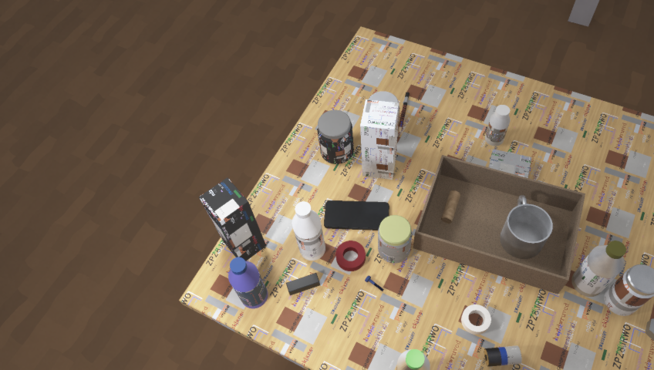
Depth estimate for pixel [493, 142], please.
51.3 in
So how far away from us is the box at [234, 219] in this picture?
41.9 in
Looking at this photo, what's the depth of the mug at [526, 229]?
46.9 in
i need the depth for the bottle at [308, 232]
42.9 in
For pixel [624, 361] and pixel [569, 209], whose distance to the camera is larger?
pixel [569, 209]
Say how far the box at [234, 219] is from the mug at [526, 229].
24.2 in
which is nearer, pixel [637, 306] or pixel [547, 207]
pixel [637, 306]
